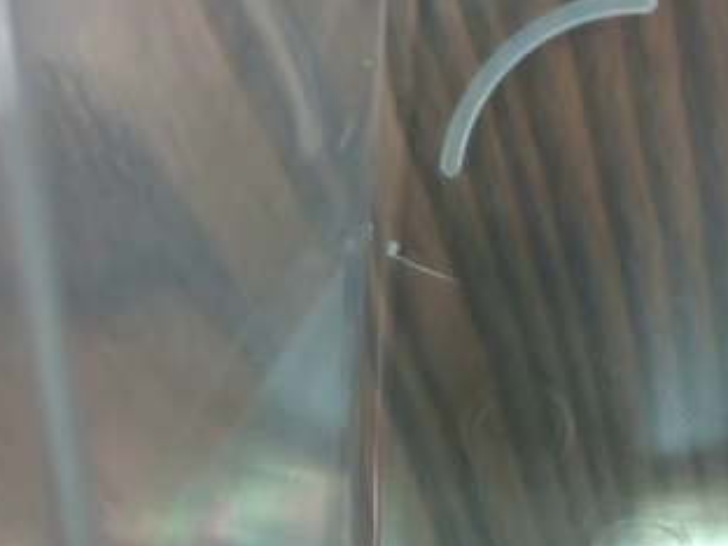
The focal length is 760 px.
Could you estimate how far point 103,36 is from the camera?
11.9 centimetres

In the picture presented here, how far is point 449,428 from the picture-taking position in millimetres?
136

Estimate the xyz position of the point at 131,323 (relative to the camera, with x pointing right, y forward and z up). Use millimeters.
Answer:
(-39, 137, -9)

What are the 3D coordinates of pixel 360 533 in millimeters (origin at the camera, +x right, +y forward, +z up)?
(0, 148, -52)

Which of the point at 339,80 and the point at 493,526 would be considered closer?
the point at 339,80

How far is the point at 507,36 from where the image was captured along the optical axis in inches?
4.32

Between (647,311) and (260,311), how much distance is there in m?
0.066

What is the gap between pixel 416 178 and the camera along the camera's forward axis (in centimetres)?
12.0

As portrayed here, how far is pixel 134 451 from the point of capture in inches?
5.81

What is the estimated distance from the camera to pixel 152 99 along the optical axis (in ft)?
0.398

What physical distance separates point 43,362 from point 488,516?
0.086 metres

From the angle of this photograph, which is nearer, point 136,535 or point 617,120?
point 617,120

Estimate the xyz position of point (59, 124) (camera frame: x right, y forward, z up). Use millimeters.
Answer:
(-46, 125, 22)

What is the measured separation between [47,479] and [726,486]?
0.130 m

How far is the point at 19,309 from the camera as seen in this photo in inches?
5.46

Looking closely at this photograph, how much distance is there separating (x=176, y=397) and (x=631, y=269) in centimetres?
8.3

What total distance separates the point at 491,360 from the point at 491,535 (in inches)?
1.56

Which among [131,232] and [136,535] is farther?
[136,535]

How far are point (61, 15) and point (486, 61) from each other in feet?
0.202

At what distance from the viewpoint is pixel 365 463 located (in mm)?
142

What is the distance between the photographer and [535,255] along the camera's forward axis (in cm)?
12.1
